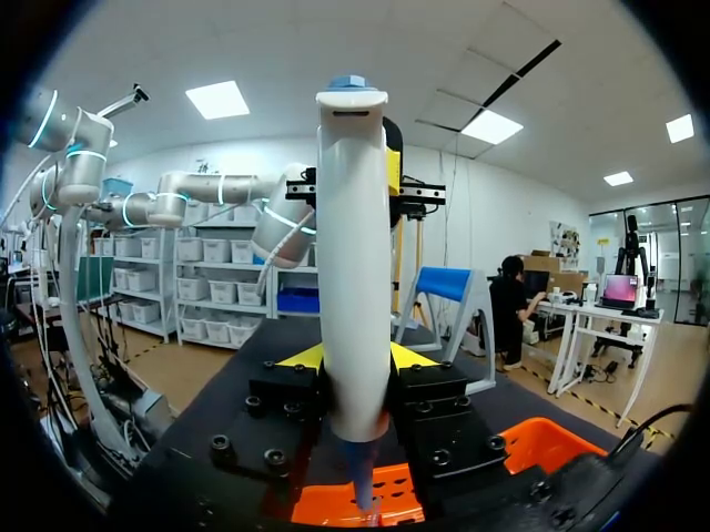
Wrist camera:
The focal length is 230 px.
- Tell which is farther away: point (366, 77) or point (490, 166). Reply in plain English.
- Out of point (366, 77) and point (490, 166), the one further from the camera is point (490, 166).
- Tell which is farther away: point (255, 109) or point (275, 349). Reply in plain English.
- Out of point (255, 109) and point (275, 349), the one further from the camera is point (255, 109).
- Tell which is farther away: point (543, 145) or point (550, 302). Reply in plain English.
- Out of point (543, 145) and point (550, 302), the one further from the camera is point (543, 145).
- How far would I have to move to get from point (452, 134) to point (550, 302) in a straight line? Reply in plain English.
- A string stretched from point (452, 134) to point (550, 302) would measure 2.21 metres.
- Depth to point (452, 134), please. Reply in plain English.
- Point (452, 134) is at a depth of 2.46 metres.
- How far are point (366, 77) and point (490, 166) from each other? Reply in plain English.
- A straight line from point (366, 77) to point (490, 166) would be 2.49 metres long.
